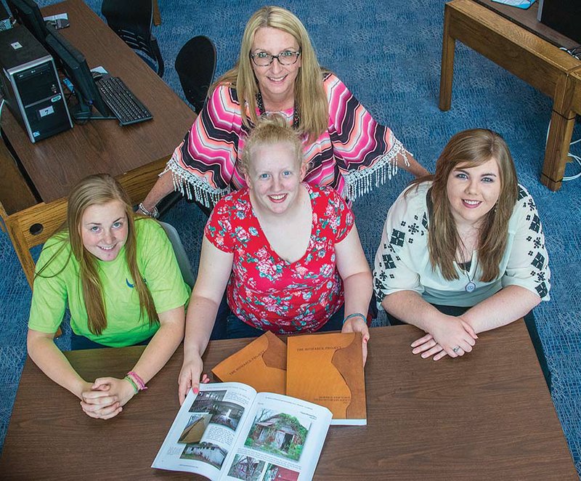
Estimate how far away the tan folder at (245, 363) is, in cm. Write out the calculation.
Opposite edges: (211, 370), (286, 371)
True size ≈ 19.8 cm
Apparent size = √((286 - 211)² + (371 - 370)²) = 75 px
Focal length ≈ 680 px
Distance = focal length × true size / apparent size = 680 × 19.8 / 75 = 179.5 cm
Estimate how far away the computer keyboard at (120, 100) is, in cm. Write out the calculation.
Opposite edges: (106, 75), (138, 123)
True size ≈ 25.3 cm
Apparent size = √((138 - 106)² + (123 - 75)²) = 58 px
Distance = focal length × true size / apparent size = 680 × 25.3 / 58 = 296.6 cm
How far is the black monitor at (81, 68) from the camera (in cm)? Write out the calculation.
Opposite edges: (48, 24), (96, 119)
True size ≈ 43.7 cm
Apparent size = √((96 - 48)² + (119 - 24)²) = 106 px
Distance = focal length × true size / apparent size = 680 × 43.7 / 106 = 280.3 cm
